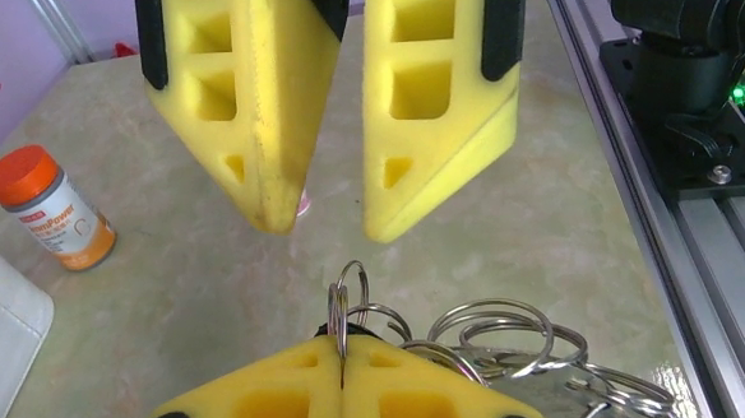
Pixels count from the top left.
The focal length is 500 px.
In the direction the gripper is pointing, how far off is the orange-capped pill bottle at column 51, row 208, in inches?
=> Estimated 10.2 inches.
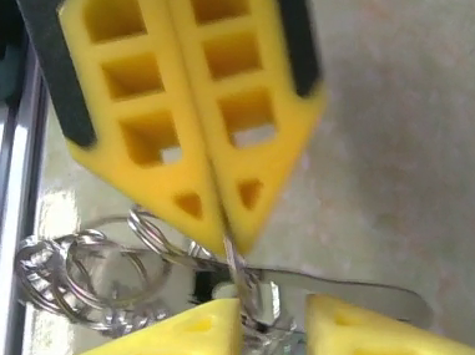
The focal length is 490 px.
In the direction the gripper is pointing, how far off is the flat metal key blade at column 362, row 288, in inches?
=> Estimated 7.1 inches.
